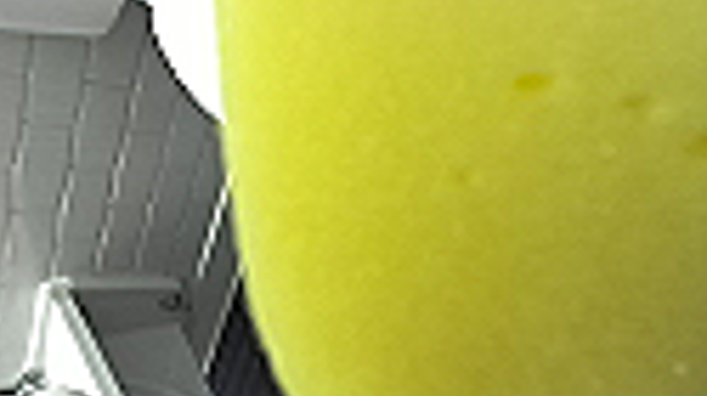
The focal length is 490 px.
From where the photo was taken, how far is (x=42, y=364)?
0.894m

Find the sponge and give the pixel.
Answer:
[517,172]

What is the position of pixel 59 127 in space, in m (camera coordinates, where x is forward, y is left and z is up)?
(0.761, 0.462, 0.111)

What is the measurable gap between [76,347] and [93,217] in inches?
8.95

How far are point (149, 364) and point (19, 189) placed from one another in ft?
1.400

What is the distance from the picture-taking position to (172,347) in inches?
40.92

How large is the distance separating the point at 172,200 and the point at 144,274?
0.574 feet

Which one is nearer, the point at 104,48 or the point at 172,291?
the point at 104,48

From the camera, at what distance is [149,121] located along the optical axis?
2.824ft

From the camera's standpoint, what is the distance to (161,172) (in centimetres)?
93.1

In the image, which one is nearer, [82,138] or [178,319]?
[82,138]

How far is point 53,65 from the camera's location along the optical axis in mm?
712

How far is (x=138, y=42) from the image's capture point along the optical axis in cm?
78.0

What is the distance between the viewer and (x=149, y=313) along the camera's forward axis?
1036 mm

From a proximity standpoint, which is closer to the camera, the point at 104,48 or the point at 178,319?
the point at 104,48

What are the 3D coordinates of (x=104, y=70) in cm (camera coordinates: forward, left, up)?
(76.5, 39.3, 20.1)

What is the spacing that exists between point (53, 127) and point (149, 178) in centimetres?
19.7

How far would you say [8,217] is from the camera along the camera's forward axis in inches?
30.70
